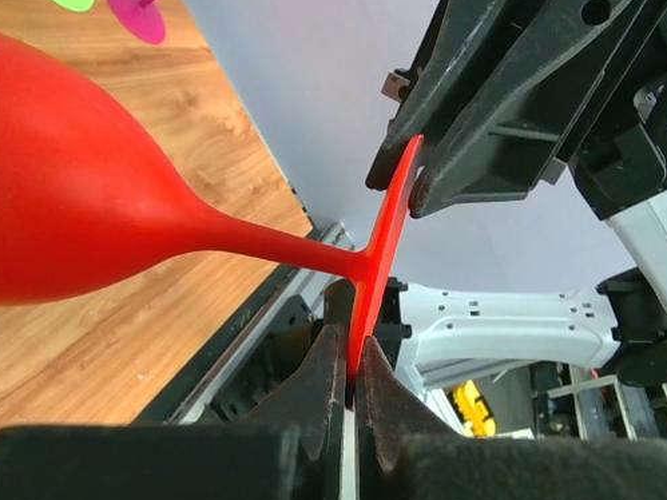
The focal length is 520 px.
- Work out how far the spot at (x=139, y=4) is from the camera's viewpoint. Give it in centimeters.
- 56.2 centimeters
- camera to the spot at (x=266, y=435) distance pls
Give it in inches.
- 1.4 inches
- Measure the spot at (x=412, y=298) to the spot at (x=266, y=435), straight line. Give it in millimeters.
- 434 millimeters
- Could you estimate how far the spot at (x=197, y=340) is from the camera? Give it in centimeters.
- 45.5 centimeters
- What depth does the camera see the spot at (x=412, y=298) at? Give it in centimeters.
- 46.1 centimeters
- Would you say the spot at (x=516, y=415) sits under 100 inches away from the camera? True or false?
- false
